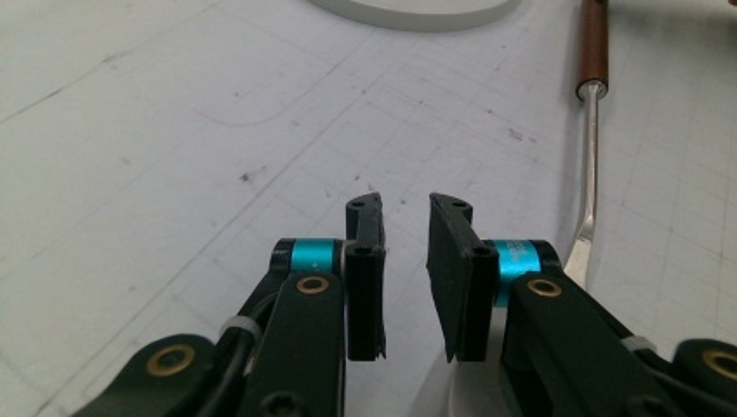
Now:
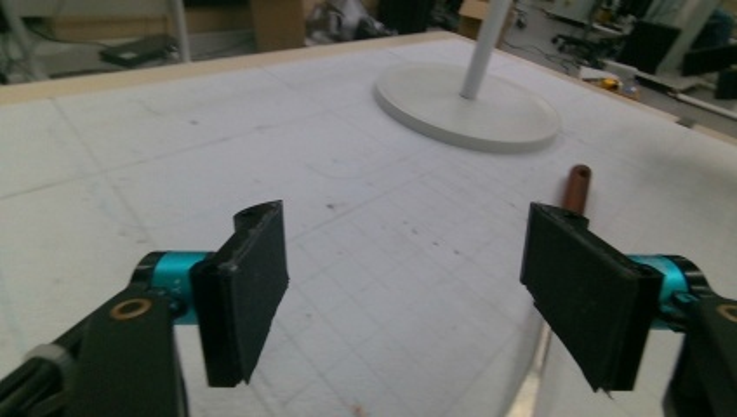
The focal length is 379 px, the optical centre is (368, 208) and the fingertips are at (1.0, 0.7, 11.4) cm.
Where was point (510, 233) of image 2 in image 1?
[495, 159]
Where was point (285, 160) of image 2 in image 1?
[163, 112]
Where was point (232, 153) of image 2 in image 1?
[74, 118]
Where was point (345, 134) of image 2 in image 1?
[243, 44]
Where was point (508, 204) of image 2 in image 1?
[485, 111]
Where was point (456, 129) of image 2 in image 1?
[395, 5]
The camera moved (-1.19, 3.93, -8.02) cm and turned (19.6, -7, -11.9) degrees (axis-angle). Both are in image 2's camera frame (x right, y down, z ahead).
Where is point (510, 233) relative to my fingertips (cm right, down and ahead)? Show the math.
Same point in image 1: (495, 159)
Lens distortion: small
With the camera's turn undone = (495, 159) rotated by (-19.6, 7, 11.9) degrees = (547, 325)
Disparity in y = 325 - 233 = 92 px
Pixels from centre = 325 - 208 = 117 px
Depth = (focal length × move down - pixels from centre × move ahead) / disparity = (379 × 3.93 - 117 × (-8.02)) / 92 = (1489.47 - (-938.34)) / 92 = 2427.81 / 92 = 26.4 cm
Right of the camera = (x - centre x) × depth / focal length = (510 - 368) × 26.4 / 379 = 9.9 cm
Down from the camera = (y - centre y) × depth / focal length = (233 - 208) × 26.4 / 379 = 1.7 cm
From the fingertips = (right, down, depth) - fingertips = (9.9, 1.7, 26.4) - (1.0, 0.7, 11.4) = (8.9, 1.0, 15.0) cm
Would the fingertips close on that exact spot? no
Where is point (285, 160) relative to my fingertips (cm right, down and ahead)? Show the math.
Same point in image 1: (163, 112)
Lens distortion: small
With the camera's turn undone = (163, 112) rotated by (-19.6, 7, 11.9) degrees = (235, 213)
Disparity in y = 213 - 160 = 53 px
Pixels from centre = 213 - 208 = 5 px
Depth = (focal length × move down - pixels from centre × move ahead) / disparity = (379 × 3.93 - 5 × (-8.02)) / 53 = (1489.47 - (-40.1)) / 53 = 1529.57 / 53 = 28.9 cm
Right of the camera = (x - centre x) × depth / focal length = (285 - 368) × 28.9 / 379 = -6.3 cm
Down from the camera = (y - centre y) × depth / focal length = (160 - 208) × 28.9 / 379 = -3.7 cm
From the fingertips = (right, down, depth) - fingertips = (-6.3, -3.7, 28.9) - (1.0, 0.7, 11.4) = (-7.3, -4.4, 17.5) cm
Would the fingertips close on that exact spot? no
